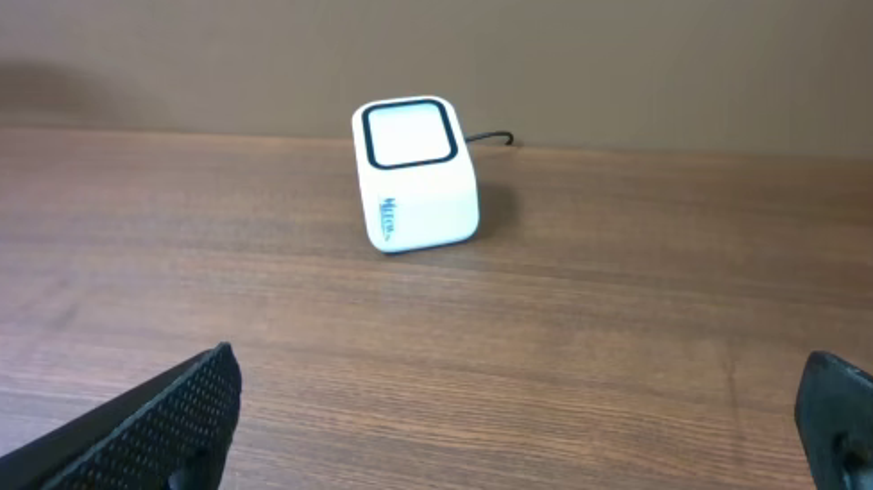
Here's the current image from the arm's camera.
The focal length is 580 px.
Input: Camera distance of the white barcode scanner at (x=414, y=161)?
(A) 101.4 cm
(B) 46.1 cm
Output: B
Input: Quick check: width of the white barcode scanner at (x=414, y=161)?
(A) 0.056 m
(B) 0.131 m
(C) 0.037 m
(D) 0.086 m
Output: D
